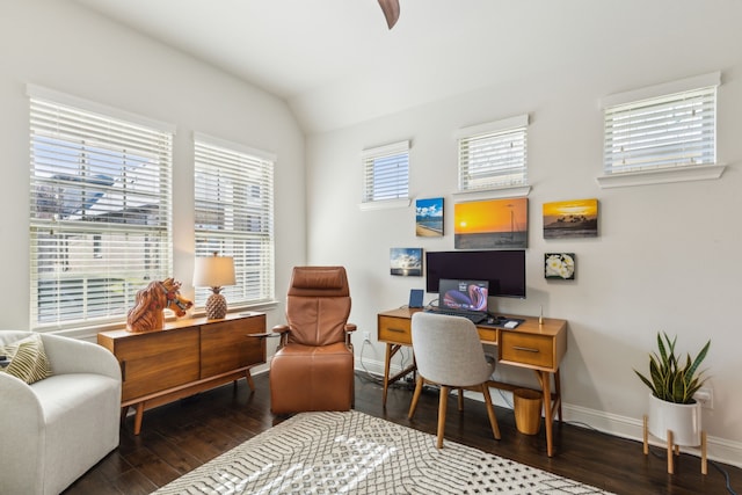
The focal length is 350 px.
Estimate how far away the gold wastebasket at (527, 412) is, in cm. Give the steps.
Endpoints: (527, 389), (527, 435)
Physical size ~ 33.0 cm
Apparent size = 435 - 389 = 46 px
Depth = focal length * physical size / apparent size = 350 * 33.0 / 46 = 251.1 cm
